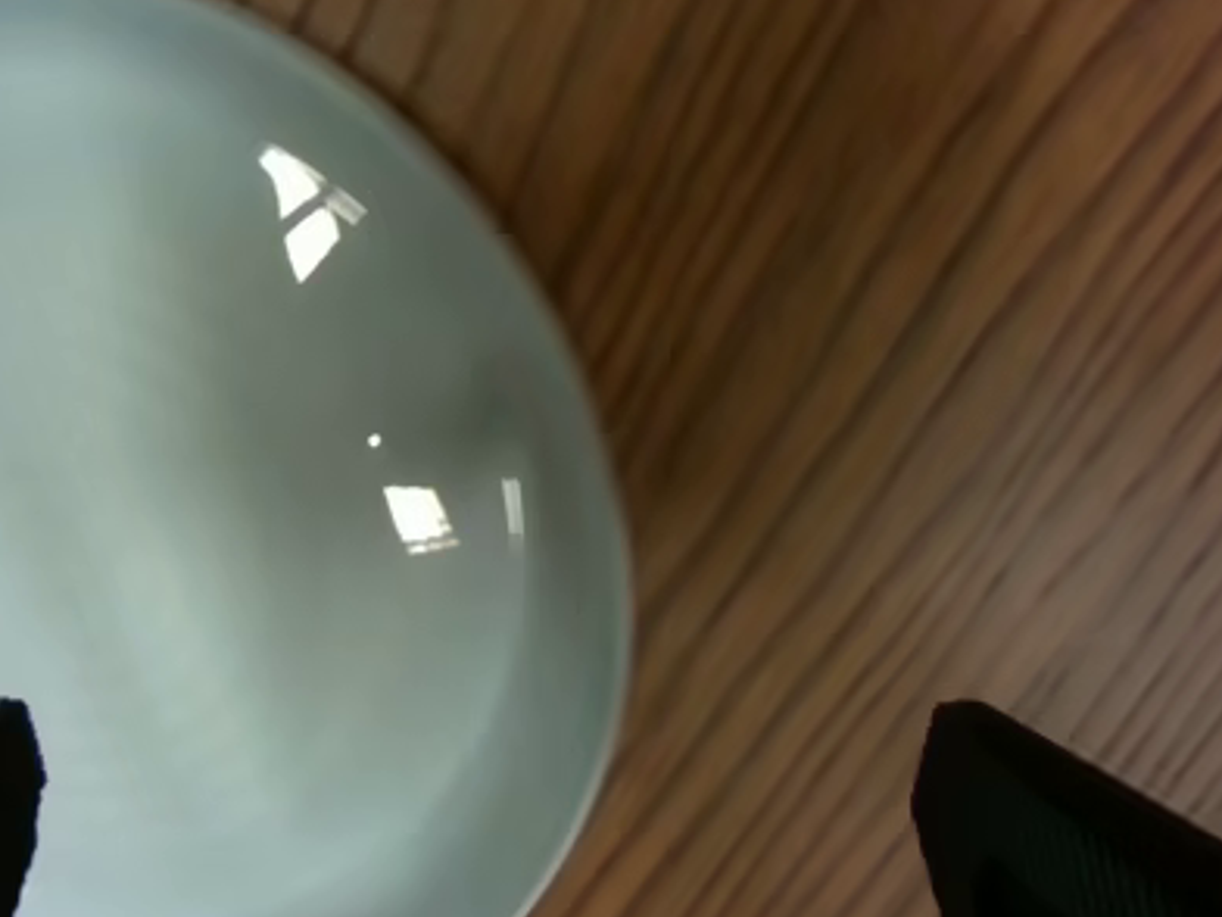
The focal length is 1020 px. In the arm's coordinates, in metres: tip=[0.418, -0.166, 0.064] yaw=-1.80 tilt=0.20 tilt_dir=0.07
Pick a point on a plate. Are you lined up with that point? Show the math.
Plate: pixel (29, 385)
Where the gripper would land: (488, 504)
Error right in the image ≈ -0.075 m
Error up in the image ≈ 0.017 m
Image right, in the arm's axes = (cos(yaw), sin(yaw)) = (cos(-1.80), sin(-1.80)) = (-0.227, -0.974)
Image up, in the arm's axes = (-sin(yaw), cos(yaw)) = (0.974, -0.227)
Move = error right · image right + error up · image up = -0.075 · (-0.227, -0.974) + 0.017 · (0.974, -0.227) = (0.034, 0.069) m
Target = tip + move = (0.418, -0.166) + (0.034, 0.069) = (0.452, -0.097) m
Length of the move = √(0.034² + 0.069²) = 0.077 m
Lined up (within 0.02 m)? 0.077 ≥ 0.02, so no
